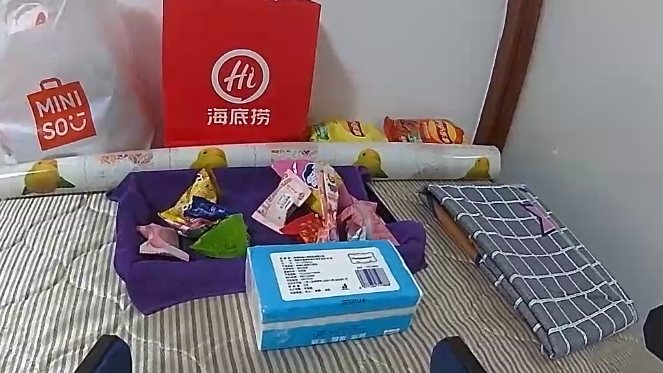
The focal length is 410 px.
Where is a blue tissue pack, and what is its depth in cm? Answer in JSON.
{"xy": [341, 290], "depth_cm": 36.8}
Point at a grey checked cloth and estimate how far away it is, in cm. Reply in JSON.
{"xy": [568, 299], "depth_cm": 43.7}
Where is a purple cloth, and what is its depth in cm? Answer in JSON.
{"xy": [156, 281], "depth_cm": 39.6}
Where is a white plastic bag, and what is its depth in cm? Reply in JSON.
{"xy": [48, 49], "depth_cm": 43.8}
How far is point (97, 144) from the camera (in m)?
0.546
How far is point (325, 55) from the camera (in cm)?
70.1
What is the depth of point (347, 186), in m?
0.606
